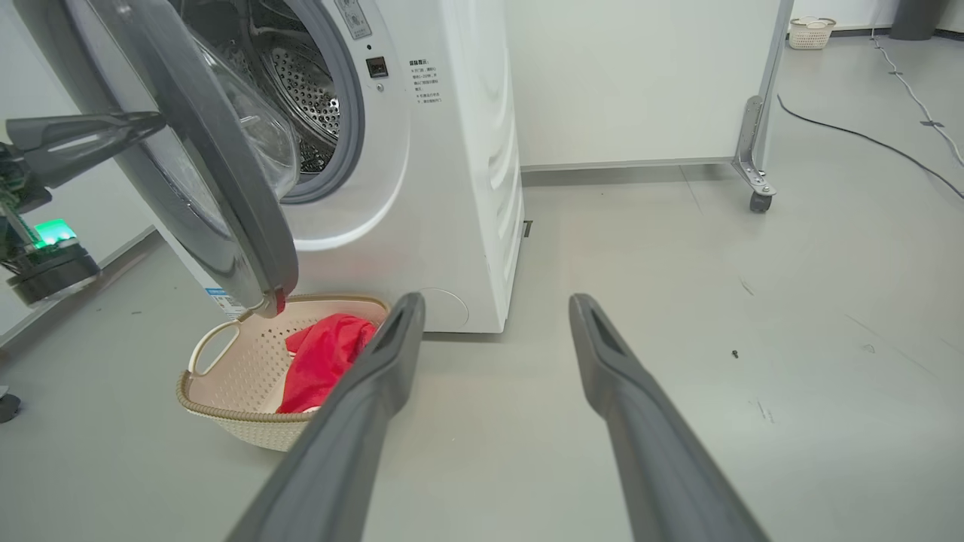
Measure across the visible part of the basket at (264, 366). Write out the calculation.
Real size ≈ 23.8 cm
Edge pixels: (221, 426), (318, 294)
Size in the image = √((318 − 221)² + (426 − 294)²) = 164 px
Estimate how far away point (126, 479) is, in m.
0.558
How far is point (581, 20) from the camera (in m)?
0.788
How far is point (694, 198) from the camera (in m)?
0.945
